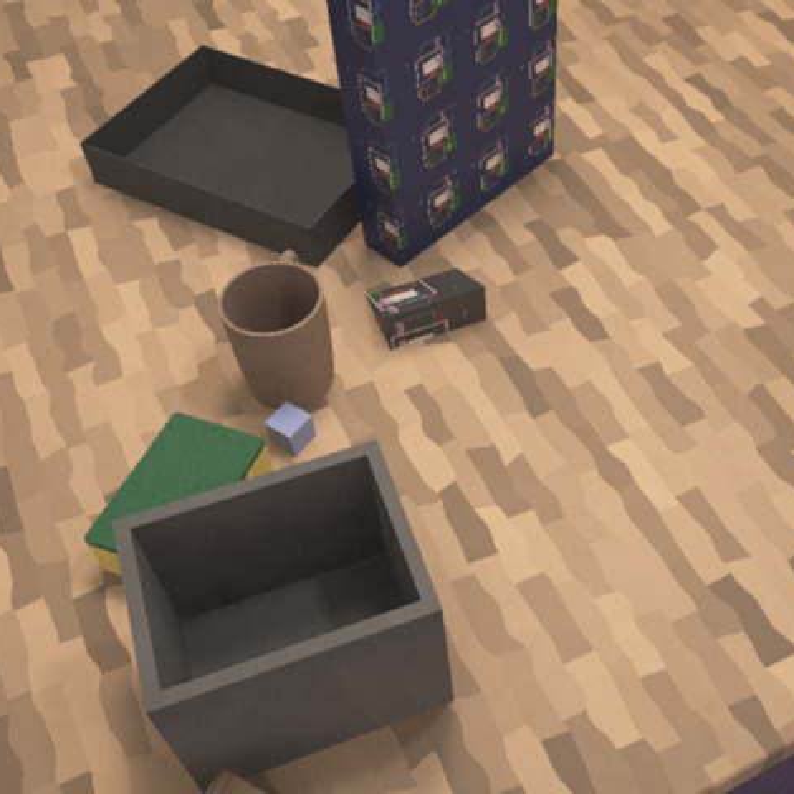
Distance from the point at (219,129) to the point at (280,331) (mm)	377 mm
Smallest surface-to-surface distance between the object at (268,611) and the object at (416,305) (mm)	178 mm
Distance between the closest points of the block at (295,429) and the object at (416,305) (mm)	97 mm
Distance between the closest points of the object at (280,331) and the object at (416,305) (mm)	44 mm
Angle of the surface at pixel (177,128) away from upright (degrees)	89 degrees
